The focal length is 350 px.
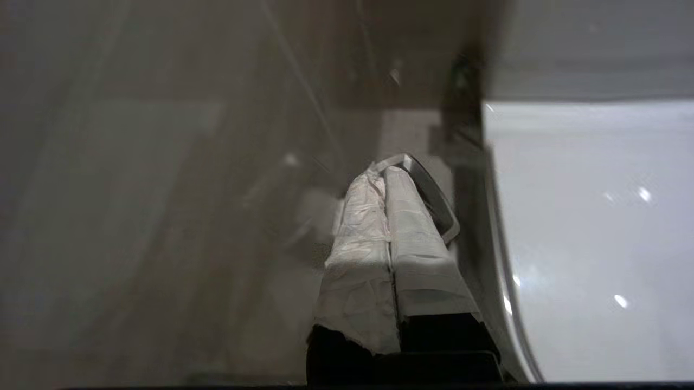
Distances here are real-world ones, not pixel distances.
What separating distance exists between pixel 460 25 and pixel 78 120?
84.3 centimetres

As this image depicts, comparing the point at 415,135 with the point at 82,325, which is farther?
the point at 415,135

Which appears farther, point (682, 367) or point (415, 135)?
point (415, 135)

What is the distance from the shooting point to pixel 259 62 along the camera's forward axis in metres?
0.41

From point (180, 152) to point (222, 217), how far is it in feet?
0.28

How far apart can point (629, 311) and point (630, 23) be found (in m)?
0.38

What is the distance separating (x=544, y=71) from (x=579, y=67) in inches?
1.91

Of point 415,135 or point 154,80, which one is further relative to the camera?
point 415,135

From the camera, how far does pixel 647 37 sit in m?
0.47

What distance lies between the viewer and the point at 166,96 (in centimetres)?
26.9

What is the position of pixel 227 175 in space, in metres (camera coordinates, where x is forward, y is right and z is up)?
(0.359, -0.118, 0.025)

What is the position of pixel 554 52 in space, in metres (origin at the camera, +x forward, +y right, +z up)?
(0.516, 0.311, 0.218)

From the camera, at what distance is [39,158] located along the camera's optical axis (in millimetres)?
185

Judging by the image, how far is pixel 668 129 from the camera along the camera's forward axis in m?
0.54

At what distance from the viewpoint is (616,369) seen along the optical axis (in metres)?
0.46

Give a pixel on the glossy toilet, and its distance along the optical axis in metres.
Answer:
(585,232), 0.517 metres

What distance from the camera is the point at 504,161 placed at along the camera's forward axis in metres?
0.58

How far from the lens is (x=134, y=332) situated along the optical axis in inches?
9.91
